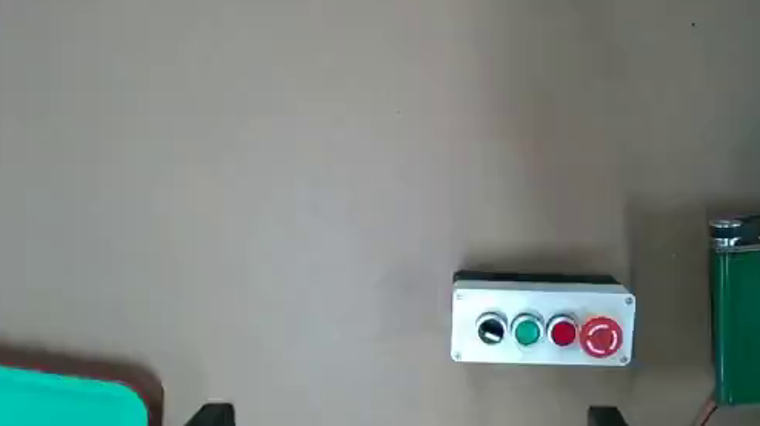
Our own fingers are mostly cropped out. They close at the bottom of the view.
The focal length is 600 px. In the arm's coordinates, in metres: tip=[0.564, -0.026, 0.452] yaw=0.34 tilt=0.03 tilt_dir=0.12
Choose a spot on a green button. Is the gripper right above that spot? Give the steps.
Green button: pixel (528, 329)
Going straight down, the gripper lands at: (433, 212)
Offset right in the image: about 0.086 m
Offset up in the image: about -0.101 m
Image right, in the arm's axes = (cos(yaw), sin(yaw)) = (cos(0.34), sin(0.34)) = (0.943, 0.333)
Image up, in the arm's axes = (-sin(yaw), cos(yaw)) = (-0.333, 0.943)
Move = offset right * image right + offset up * image up = 0.086 * (0.943, 0.333) + (-0.101) * (-0.333, 0.943) = (0.115, -0.067) m
Goal = tip + move = (0.564, -0.026) + (0.115, -0.067) = (0.679, -0.093) m
Length of the move = sqrt(0.115^2 + (-0.067)^2) = 0.133 m
Lined up (within 0.02 m)? 0.133 >= 0.02, so no
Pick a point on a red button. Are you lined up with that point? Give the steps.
Red button: pixel (600, 332)
Going straight down, the gripper lands at: (433, 212)
Offset right in the image: about 0.151 m
Offset up in the image: about -0.101 m
Image right, in the arm's axes = (cos(yaw), sin(yaw)) = (cos(0.34), sin(0.34)) = (0.943, 0.333)
Image up, in the arm's axes = (-sin(yaw), cos(yaw)) = (-0.333, 0.943)
Move = offset right * image right + offset up * image up = 0.151 * (0.943, 0.333) + (-0.101) * (-0.333, 0.943) = (0.176, -0.045) m
Goal = tip + move = (0.564, -0.026) + (0.176, -0.045) = (0.740, -0.071) m
Length of the move = sqrt(0.176^2 + (-0.045)^2) = 0.182 m
Lined up (within 0.02 m)? 0.182 >= 0.02, so no
